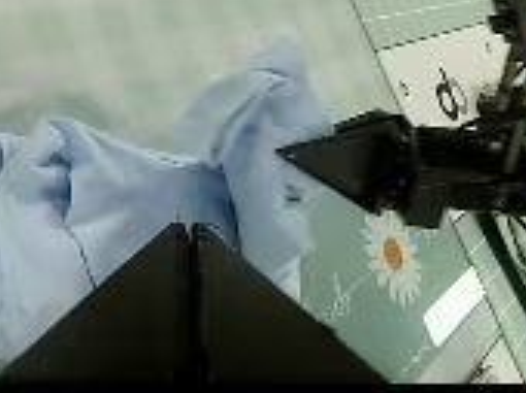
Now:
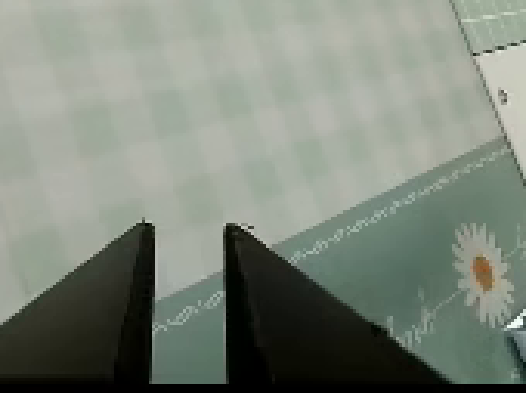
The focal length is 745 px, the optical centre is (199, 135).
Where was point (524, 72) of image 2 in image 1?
[423, 66]
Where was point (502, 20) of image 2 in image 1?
[402, 18]
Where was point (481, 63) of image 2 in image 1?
[381, 58]
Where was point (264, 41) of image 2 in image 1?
[176, 43]
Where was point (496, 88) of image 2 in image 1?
[397, 81]
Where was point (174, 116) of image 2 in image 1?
[91, 116]
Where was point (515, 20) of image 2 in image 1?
[413, 18]
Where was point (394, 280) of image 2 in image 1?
[309, 264]
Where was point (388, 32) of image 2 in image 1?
[294, 32]
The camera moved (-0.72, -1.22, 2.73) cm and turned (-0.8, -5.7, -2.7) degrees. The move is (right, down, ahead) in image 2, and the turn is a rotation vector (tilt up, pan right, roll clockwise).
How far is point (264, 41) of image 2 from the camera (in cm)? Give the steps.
Same point in image 1: (176, 43)
Lens distortion: small
With the camera's turn undone = (176, 43) rotated by (0.8, 5.7, 2.7) degrees = (255, 33)
Parallax in x = 255 - 264 = -9 px, too small to triangulate
Depth by eye ≈ 71.6 cm
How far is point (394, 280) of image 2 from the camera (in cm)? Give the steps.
Same point in image 1: (309, 264)
Lens distortion: small
With the camera's turn undone = (309, 264) rotated by (0.8, 5.7, 2.7) degrees = (380, 263)
Parallax in y = 263 - 280 = -17 px
Pixels from centre = 263 - 135 = 128 px
Depth = (focal length * move down - pixels from centre * move ahead) / parallax = (745 * (-1.22) - 128 * 2.73) / (-17) = (-908.9 - 349.44) / (-17) = -1258.34 / (-17) = 74.0 cm
